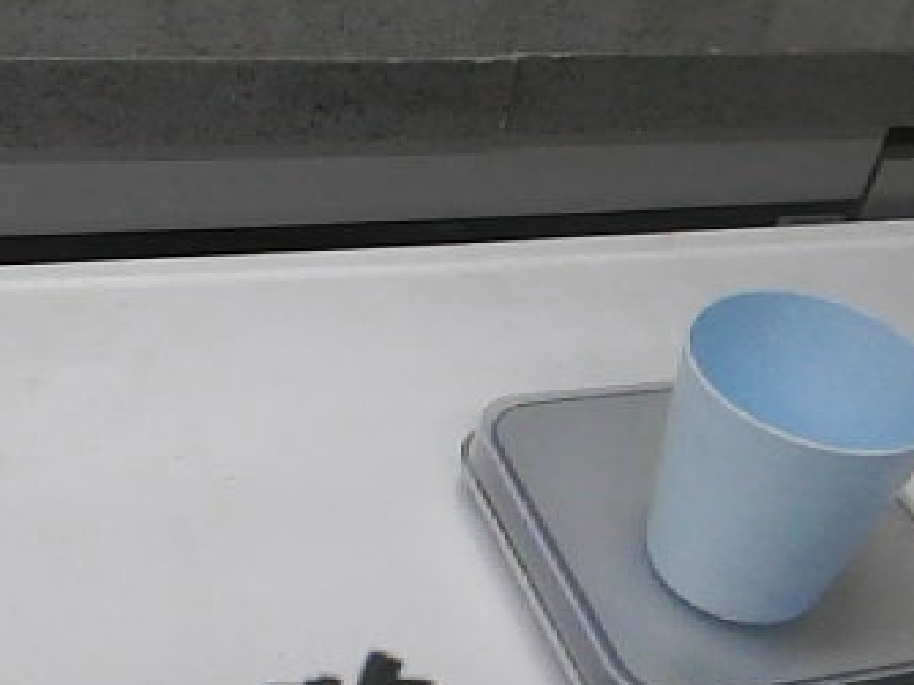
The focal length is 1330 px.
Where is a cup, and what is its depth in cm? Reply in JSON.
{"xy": [808, 410], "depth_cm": 42.1}
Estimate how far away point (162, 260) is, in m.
0.602
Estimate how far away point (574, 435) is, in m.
0.479
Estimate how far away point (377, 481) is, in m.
0.506
